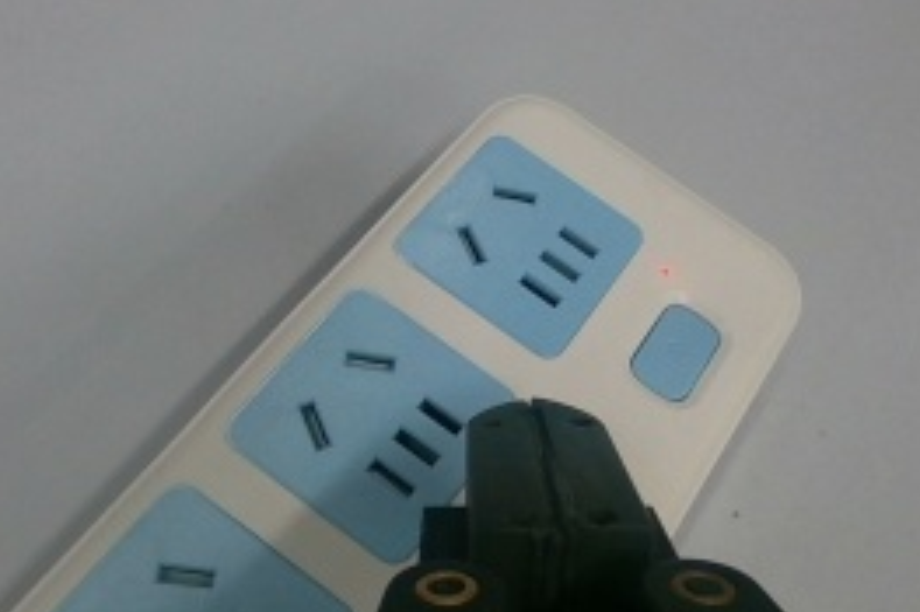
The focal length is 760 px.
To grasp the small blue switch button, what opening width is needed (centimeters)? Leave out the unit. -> 1.2
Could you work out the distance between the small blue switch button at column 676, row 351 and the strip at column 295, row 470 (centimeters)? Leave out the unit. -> 6.8
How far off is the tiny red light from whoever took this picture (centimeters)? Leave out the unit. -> 13.8
